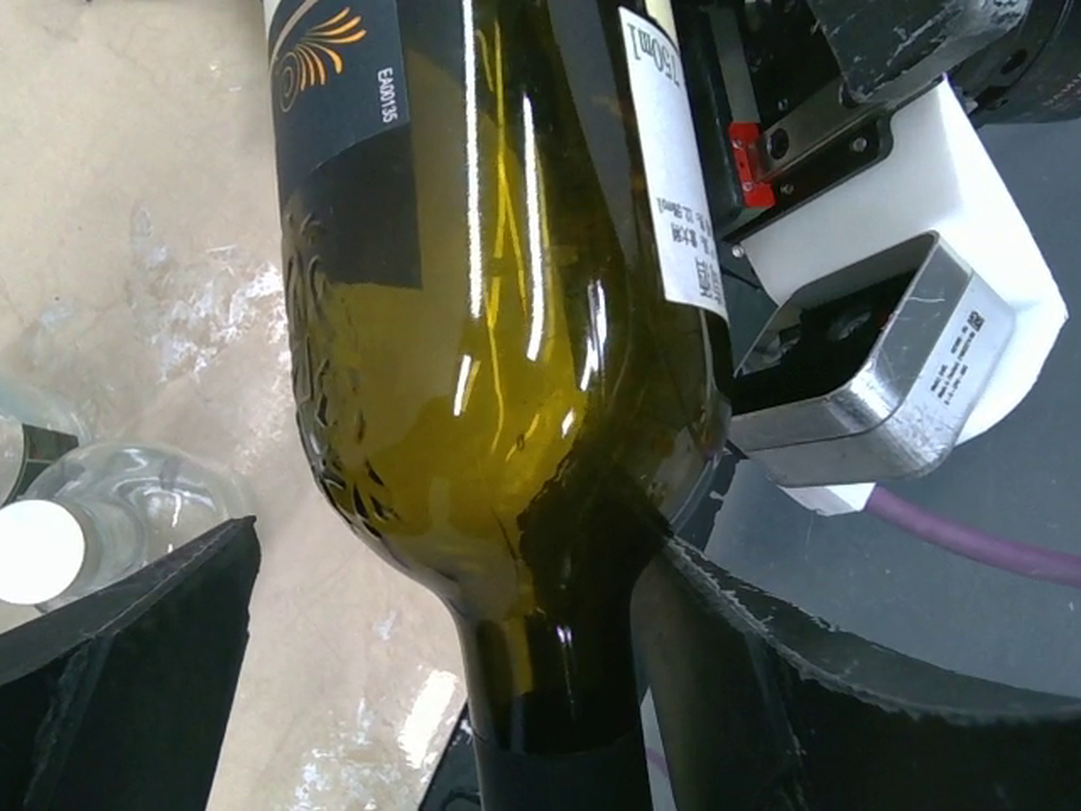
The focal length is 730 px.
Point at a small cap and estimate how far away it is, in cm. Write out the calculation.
Pixel: (29, 549)
Endpoints: (29, 500), (29, 604)
Size in the image = 604 - 500 = 104 px
Physical size ≈ 3.2 cm
Distance from the camera = focal length × physical size / size in the image = 730 × 3.2 / 104 = 22.5 cm
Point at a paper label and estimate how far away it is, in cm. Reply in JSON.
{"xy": [656, 68], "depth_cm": 11.4}
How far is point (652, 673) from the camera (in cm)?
12.6
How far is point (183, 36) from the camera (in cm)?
49.4
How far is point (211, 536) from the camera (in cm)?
12.9
